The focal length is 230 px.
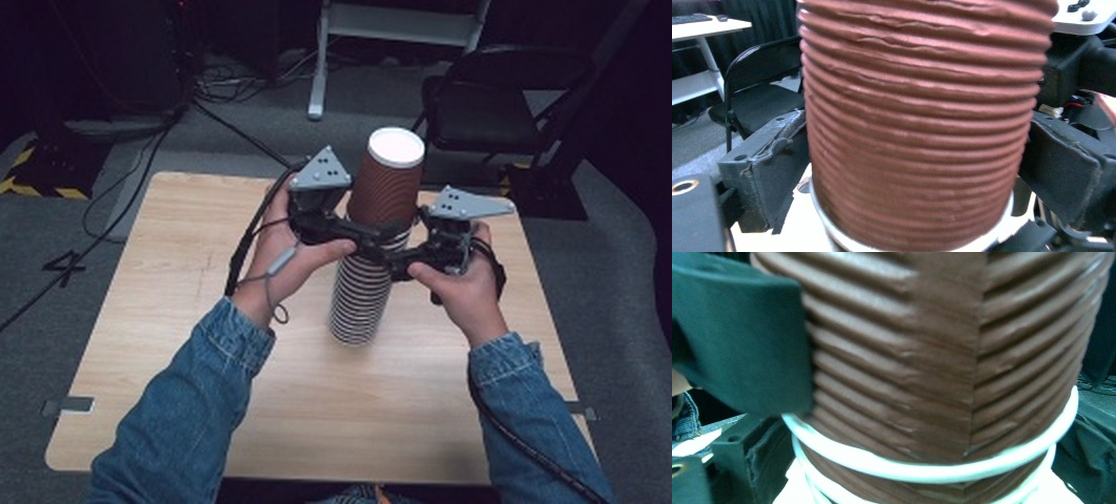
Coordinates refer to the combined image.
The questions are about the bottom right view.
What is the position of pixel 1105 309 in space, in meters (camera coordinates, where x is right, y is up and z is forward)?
(1.167, 0.378, 1.251)

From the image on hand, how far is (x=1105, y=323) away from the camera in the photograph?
1252mm

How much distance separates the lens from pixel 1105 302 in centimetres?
124.6

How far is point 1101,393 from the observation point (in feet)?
4.53

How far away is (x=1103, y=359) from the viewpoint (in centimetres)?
129.9

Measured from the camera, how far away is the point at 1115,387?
1413 millimetres

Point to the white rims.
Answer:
(934, 469)

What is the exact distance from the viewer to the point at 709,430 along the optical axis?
1.497ft

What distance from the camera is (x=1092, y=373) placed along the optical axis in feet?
4.58

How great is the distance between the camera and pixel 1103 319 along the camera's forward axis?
1.27 m
